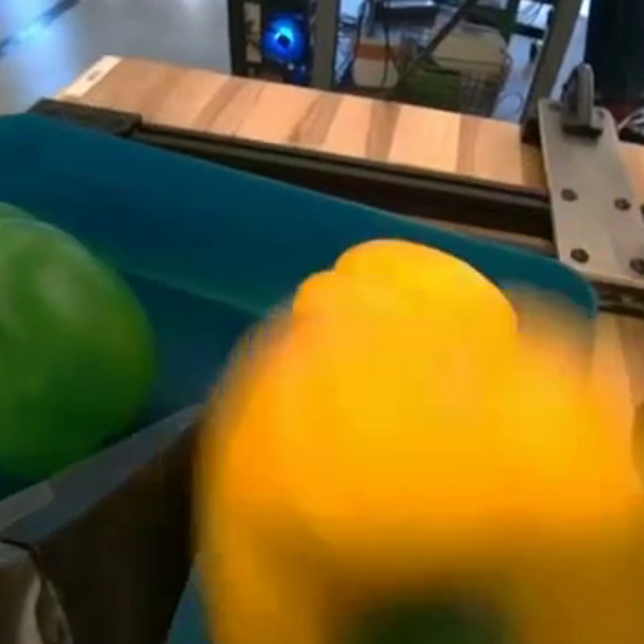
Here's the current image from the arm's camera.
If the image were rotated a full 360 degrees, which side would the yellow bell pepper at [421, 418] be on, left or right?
right

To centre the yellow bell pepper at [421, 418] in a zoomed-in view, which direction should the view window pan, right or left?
right

